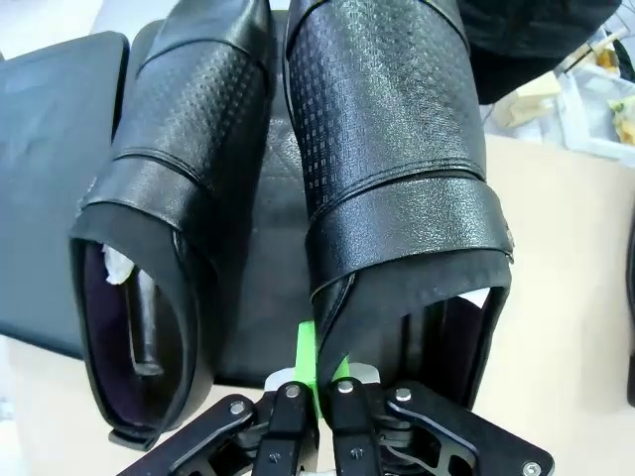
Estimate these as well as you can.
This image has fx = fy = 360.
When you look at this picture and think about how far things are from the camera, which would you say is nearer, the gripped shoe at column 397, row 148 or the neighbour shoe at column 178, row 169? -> gripped shoe
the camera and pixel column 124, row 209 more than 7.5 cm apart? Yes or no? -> Yes
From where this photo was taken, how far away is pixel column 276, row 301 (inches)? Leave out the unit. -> 9.1
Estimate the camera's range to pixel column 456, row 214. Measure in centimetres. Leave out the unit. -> 9.0
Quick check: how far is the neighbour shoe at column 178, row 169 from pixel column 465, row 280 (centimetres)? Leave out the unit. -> 11.6
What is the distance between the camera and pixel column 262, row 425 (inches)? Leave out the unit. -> 3.8
